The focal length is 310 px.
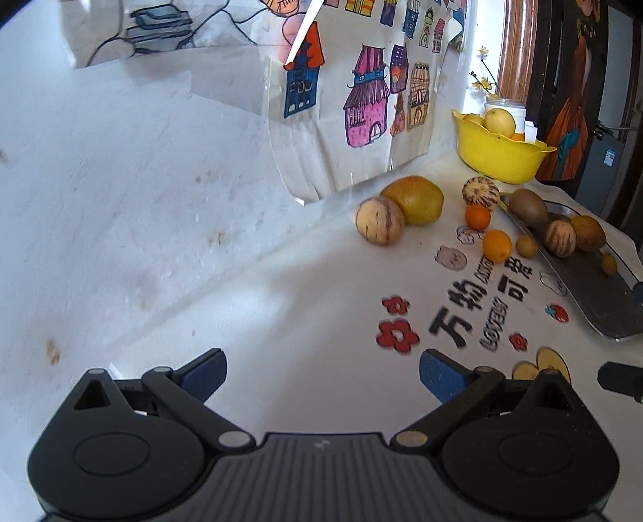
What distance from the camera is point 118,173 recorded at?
0.441 ft

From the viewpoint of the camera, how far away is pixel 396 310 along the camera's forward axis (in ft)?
0.73

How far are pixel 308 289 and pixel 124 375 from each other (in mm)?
148

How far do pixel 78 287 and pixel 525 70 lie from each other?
2.580 ft

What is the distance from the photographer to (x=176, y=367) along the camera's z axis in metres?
0.17

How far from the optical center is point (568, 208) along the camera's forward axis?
0.41 metres

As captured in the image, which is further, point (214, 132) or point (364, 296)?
point (364, 296)

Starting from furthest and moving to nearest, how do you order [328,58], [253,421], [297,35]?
1. [328,58]
2. [297,35]
3. [253,421]

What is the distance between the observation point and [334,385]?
169mm

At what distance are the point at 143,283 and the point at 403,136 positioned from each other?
0.35m

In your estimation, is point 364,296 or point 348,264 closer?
point 364,296

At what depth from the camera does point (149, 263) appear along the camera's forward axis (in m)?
0.17

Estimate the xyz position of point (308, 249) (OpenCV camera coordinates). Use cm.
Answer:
(-1.2, -1.1, 27.2)

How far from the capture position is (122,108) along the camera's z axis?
0.388 feet

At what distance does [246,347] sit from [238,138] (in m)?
0.14

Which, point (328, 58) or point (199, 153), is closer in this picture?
point (199, 153)

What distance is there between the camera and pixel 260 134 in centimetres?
20.6

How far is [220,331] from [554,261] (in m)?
0.35

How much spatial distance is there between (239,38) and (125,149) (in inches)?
3.94

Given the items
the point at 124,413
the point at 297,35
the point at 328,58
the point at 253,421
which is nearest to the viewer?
the point at 124,413

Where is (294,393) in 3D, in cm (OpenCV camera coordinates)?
(-1.6, 7.6, 16.3)

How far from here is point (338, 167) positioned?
275 millimetres

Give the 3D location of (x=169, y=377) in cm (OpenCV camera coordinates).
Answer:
(-5.3, 3.9, 8.9)
